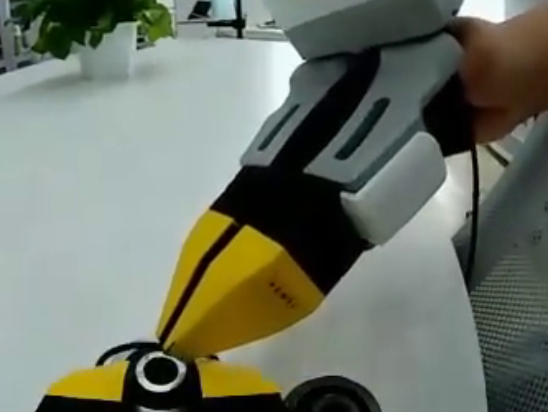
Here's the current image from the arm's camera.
How far off is the wheel at pixel x=158, y=371 from whoever took this picture? Answer in a sentence. From where the picture was taken, the wheel at pixel x=158, y=371 is about 11.7 cm away.
Report the point-to-point distance between the spot at pixel x=20, y=187 and the wheel at pixel x=158, y=371. Answer in a sentence. Between the spot at pixel x=20, y=187 and the wheel at pixel x=158, y=371, the distance is 23.7 cm.
How far off is the spot at pixel x=165, y=223 from the spot at pixel x=142, y=109? Answer in a sentence. distance from the spot at pixel x=142, y=109 to the spot at pixel x=165, y=223 is roughly 30.1 cm
depth check: the spot at pixel x=20, y=187 vs the spot at pixel x=321, y=313, which is farther
Answer in a sentence. Ranking the spot at pixel x=20, y=187 and the spot at pixel x=321, y=313 by depth, the farther comes out as the spot at pixel x=20, y=187.
